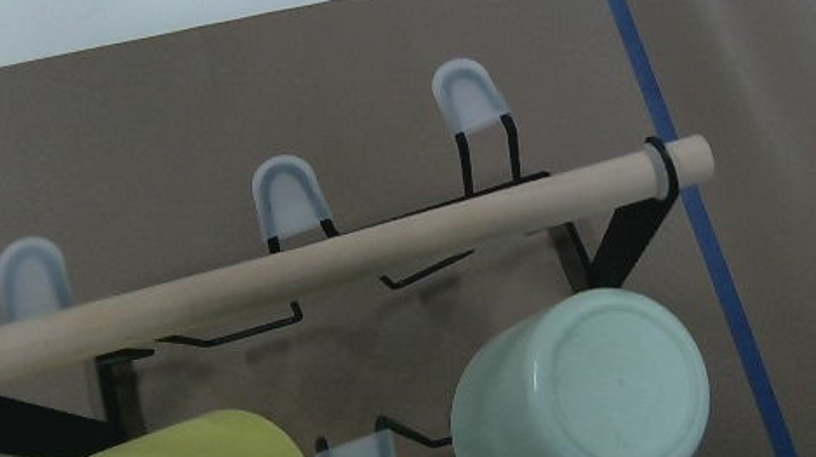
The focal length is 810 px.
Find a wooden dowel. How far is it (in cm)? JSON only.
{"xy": [26, 346], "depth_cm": 21.0}
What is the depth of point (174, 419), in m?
0.367
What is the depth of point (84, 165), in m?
0.416
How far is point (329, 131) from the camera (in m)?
0.427
